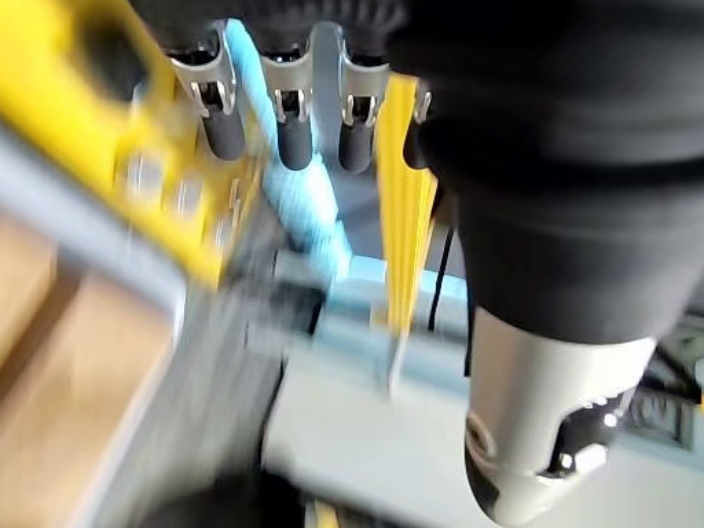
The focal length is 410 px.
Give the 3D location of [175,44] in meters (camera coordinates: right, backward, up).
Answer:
(-0.039, -0.092, 0.049)

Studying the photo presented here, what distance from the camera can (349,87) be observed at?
13.0 centimetres

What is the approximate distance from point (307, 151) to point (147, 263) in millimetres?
229

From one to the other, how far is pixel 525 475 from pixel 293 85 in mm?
124

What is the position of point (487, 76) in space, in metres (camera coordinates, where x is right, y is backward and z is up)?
(0.020, -0.062, 0.028)

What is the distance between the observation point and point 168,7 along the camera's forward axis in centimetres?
7.8

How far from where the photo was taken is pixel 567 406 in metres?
0.073

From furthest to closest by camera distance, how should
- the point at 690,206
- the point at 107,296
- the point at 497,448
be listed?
1. the point at 107,296
2. the point at 497,448
3. the point at 690,206

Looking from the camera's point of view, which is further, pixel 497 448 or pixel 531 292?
pixel 497 448

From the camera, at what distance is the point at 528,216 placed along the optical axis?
0.062 meters

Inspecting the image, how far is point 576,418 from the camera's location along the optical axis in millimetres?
74

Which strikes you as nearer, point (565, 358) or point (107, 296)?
point (565, 358)

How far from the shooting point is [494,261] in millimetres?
71

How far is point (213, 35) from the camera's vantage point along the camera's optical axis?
3.66 inches

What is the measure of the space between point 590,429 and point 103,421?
1.127 ft

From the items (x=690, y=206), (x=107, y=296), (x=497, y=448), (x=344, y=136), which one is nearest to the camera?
(x=690, y=206)

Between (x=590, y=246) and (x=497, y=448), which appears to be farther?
(x=497, y=448)

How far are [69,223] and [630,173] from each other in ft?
0.876

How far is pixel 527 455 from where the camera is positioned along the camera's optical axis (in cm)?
8.4

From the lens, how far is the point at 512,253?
6.7 centimetres

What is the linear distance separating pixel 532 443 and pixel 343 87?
11.2 centimetres

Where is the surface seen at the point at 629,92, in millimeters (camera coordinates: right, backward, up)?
(33, -50, 20)

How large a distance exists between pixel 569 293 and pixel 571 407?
23 millimetres
